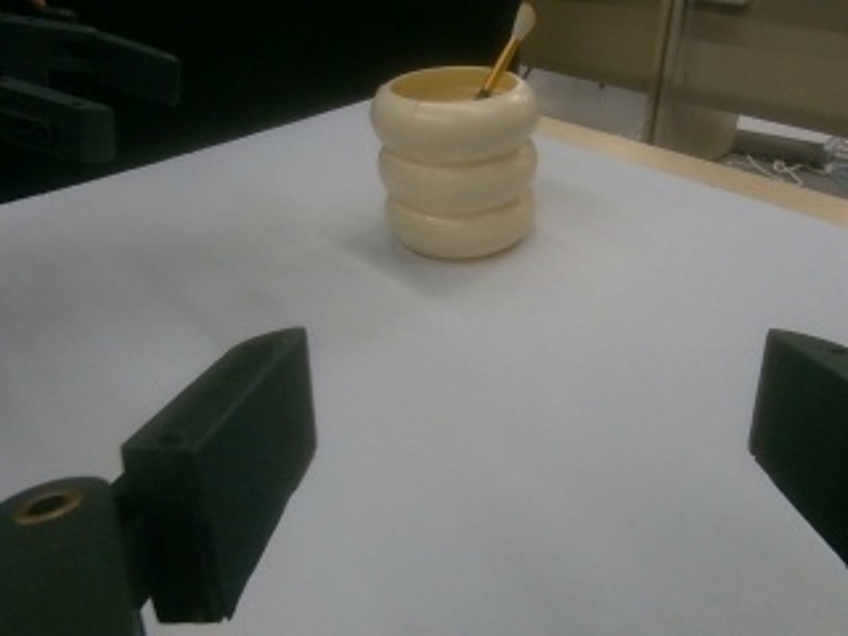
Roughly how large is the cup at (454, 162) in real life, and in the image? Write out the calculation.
Actual size ≈ 9.5 cm
Edges: (380, 162), (533, 162)
Apparent size = 533 − 380 = 153 px
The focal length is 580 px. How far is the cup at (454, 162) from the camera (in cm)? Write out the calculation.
Distance from the camera = focal length × actual size / apparent size = 580 × 9.5 / 153 = 36.0 cm
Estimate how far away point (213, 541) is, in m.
0.068
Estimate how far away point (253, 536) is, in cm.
7.8
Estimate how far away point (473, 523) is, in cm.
22.2
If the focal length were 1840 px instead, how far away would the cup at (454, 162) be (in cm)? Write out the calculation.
Distance from the camera = focal length × actual size / apparent size = 1840 × 9.5 / 153 = 114.2 cm
